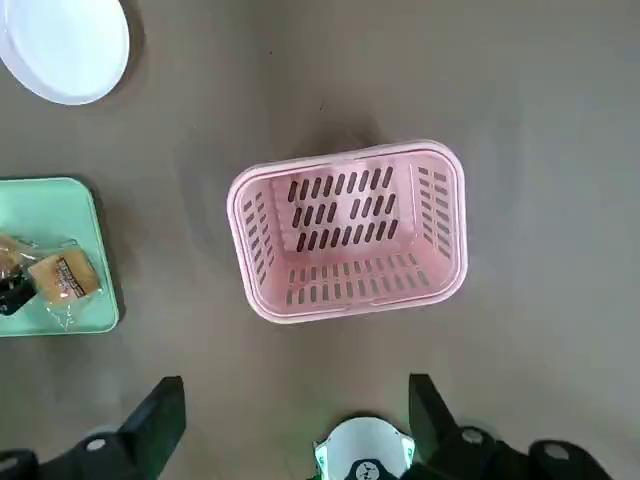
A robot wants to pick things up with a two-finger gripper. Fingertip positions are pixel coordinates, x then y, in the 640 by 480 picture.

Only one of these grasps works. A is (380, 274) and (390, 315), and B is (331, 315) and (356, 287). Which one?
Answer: A

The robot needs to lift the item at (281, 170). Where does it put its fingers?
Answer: [[337, 142], [341, 172]]

